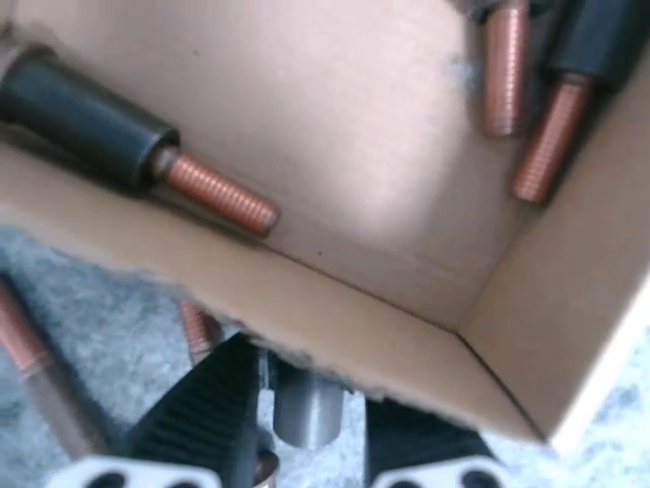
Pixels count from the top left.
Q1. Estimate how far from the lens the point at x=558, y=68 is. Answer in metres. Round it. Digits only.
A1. 0.11

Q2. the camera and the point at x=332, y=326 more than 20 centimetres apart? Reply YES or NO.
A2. NO

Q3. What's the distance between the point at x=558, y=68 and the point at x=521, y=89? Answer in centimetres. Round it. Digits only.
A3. 1

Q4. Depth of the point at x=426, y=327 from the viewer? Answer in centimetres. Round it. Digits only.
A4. 13

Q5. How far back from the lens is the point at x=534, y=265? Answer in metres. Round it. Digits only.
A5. 0.11

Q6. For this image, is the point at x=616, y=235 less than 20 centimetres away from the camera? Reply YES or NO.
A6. YES

